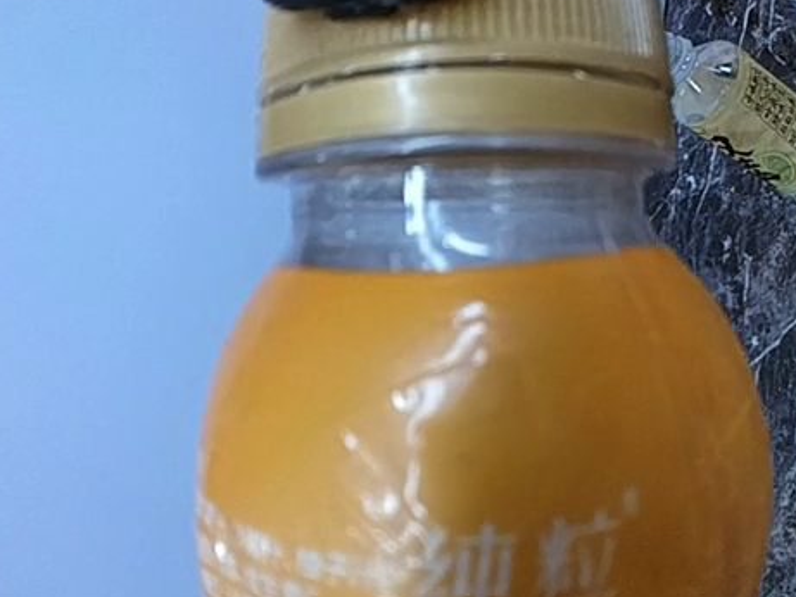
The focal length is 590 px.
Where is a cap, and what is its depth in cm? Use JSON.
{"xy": [546, 45], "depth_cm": 5.2}
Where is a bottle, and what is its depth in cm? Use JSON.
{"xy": [486, 458], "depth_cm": 4.8}
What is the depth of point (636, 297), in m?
0.057
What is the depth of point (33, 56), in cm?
47.0
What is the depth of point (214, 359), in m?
0.537
